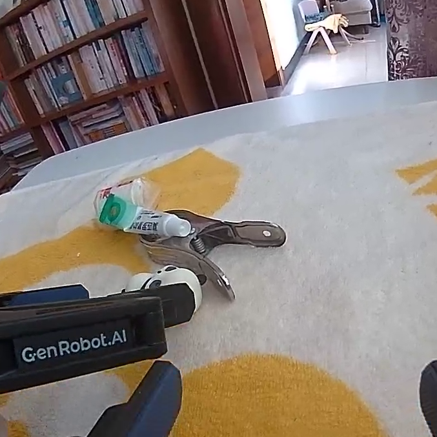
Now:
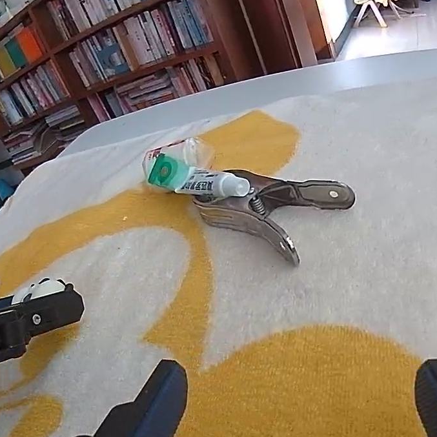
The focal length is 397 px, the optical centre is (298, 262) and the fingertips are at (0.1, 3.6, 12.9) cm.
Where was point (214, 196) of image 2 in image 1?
[159, 236]
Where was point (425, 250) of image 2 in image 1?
[348, 283]
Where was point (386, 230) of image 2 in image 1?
[314, 265]
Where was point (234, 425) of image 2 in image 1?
out of view
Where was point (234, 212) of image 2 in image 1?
[177, 251]
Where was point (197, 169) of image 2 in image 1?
[144, 209]
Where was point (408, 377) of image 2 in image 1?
[331, 399]
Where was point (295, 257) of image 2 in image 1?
[231, 293]
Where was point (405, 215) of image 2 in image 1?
[332, 251]
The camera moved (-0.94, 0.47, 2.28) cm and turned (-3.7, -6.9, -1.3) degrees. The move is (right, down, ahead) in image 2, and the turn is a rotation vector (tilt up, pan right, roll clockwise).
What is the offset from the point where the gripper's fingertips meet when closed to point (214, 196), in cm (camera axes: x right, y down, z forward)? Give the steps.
Same point in image 1: (159, 236)
Lens distortion: small
Corrected for the turn = (159, 236) rotated by (3.7, 6.9, 1.3) degrees = (211, 209)
Parallax in y = 209 - 196 = 13 px
Pixels from centre = 209 - 262 = -53 px
Depth = (focal length * move down - pixels from centre * move ahead) / parallax = (397 * 0.47 - (-53) * 2.28) / 13 = (186.59 - (-120.84)) / 13 = 307.43 / 13 = 23.6 cm
Right of the camera ~ -5.2 cm
Down from the camera ~ -4.0 cm
From the fingertips = (right, down, depth) - fingertips = (-5.2, -4.0, 23.6) - (0.1, 3.6, 12.9) = (-5.3, -7.6, 10.7) cm
Between the fingers? no
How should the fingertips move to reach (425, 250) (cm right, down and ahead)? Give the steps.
Same point in image 1: (348, 283)
Lens distortion: too large to triangulate
Estimated depth ~ 19.0 cm
Right of the camera ~ 6.3 cm
Down from the camera ~ -0.6 cm
From the fingertips = (right, down, depth) - fingertips = (6.3, -0.6, 19.0) - (0.1, 3.6, 12.9) = (6.2, -4.2, 6.1) cm
Between the fingers? no
